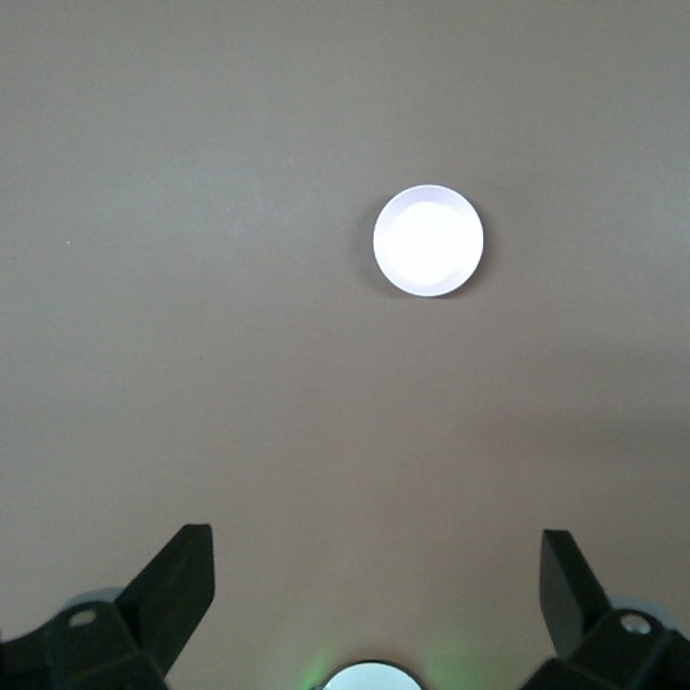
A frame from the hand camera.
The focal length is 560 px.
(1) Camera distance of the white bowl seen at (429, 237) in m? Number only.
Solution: 0.649
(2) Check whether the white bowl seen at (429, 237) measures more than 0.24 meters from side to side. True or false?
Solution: False.
